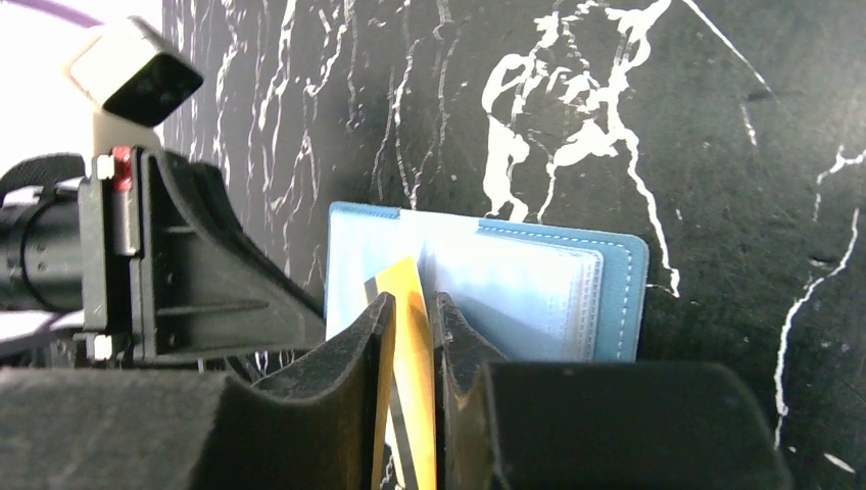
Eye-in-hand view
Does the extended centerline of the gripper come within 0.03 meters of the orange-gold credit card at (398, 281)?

Yes

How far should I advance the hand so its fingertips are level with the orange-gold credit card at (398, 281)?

2.1 centimeters

